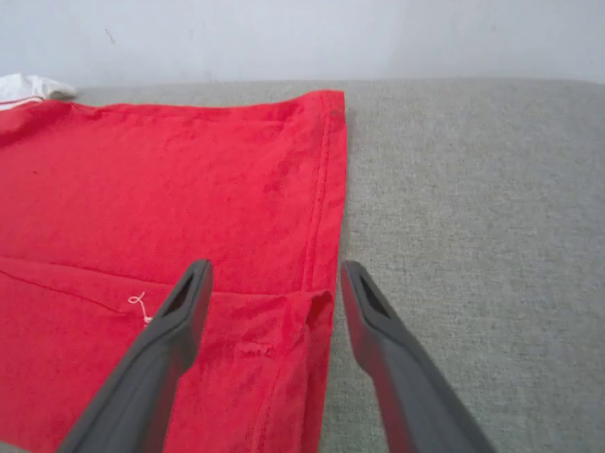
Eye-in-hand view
In terms of distance to the camera, between the spot at [502, 410] and the spot at [436, 388] the larger belongs to the spot at [502, 410].
The distance between the lens and the spot at [364, 309] is 8.9 cm.
Of the spot at [545, 287] and the spot at [425, 100], the more remote from the camera is the spot at [425, 100].
The z-distance from the camera to the spot at [319, 408] is 14.2 cm.
